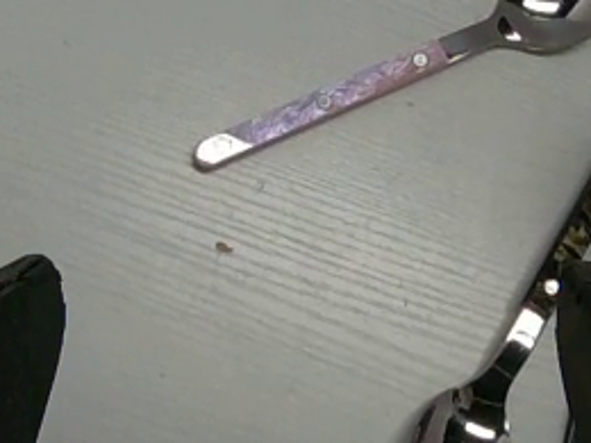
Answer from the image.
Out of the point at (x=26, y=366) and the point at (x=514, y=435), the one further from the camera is the point at (x=514, y=435).
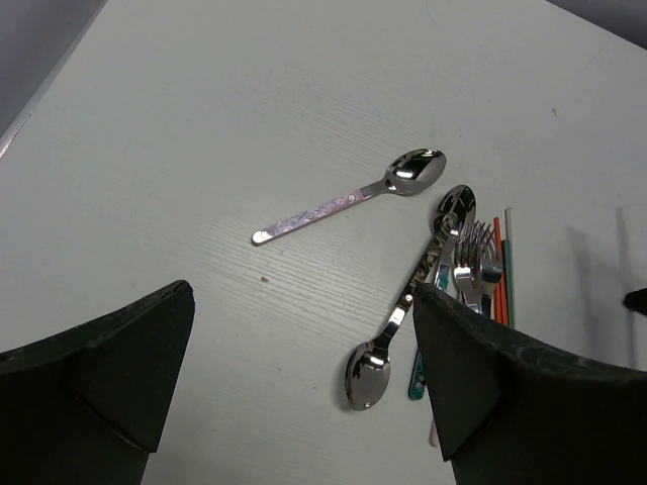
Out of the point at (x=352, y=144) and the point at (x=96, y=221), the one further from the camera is the point at (x=352, y=144).
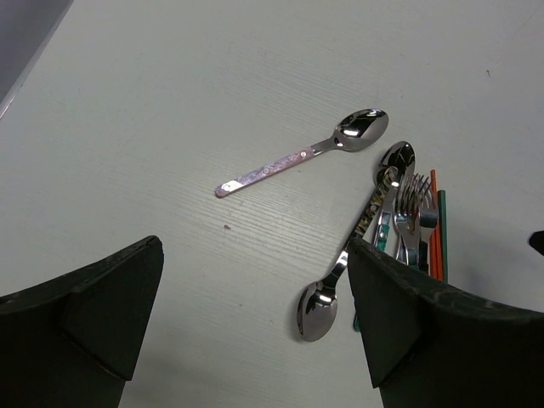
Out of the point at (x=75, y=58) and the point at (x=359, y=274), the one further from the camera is the point at (x=75, y=58).
